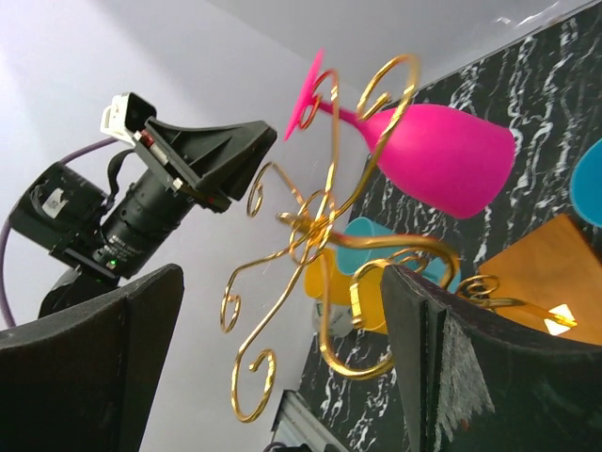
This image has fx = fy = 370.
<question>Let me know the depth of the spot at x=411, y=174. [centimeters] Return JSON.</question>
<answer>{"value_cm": 28.0}</answer>
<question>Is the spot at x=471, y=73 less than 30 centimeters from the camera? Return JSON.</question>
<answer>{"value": false}</answer>
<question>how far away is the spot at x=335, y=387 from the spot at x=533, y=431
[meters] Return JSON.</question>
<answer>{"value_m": 0.686}</answer>
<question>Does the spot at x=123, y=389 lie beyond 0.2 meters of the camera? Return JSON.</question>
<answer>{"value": false}</answer>
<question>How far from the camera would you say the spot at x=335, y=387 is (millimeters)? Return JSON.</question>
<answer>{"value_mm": 695}</answer>
